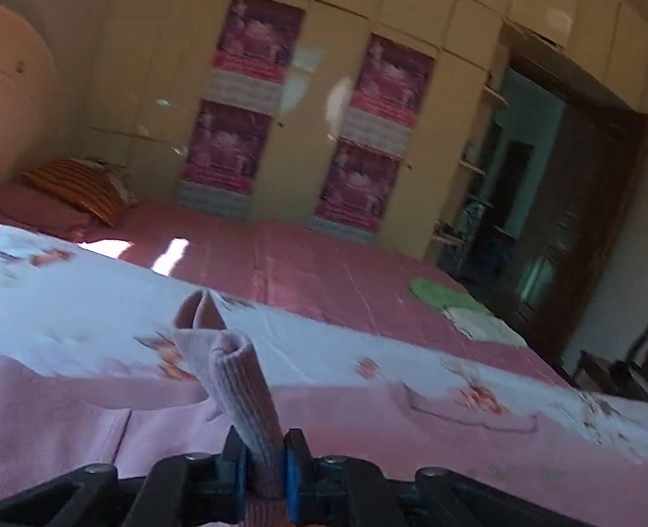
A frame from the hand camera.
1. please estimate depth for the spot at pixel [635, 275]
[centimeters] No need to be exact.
249 cm
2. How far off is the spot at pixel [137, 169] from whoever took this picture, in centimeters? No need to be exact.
225 cm
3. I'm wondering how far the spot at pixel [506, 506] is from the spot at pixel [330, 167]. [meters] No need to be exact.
2.45 m
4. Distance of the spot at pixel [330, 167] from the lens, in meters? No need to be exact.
2.46 m
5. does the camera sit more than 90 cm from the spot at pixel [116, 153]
yes
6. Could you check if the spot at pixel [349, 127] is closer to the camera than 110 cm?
no
